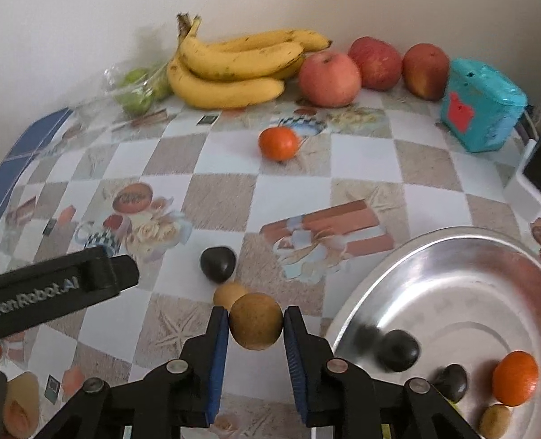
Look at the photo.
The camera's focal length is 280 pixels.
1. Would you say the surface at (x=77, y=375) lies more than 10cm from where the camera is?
yes
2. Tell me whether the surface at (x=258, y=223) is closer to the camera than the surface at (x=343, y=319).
no
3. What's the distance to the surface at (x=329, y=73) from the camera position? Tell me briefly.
26.6cm, roughly.
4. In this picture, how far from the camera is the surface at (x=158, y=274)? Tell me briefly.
I'd estimate 21.2cm.
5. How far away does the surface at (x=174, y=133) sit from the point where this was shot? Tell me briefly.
Depth: 31.3cm.
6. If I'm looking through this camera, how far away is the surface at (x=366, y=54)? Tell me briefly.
Maybe 28.9cm.
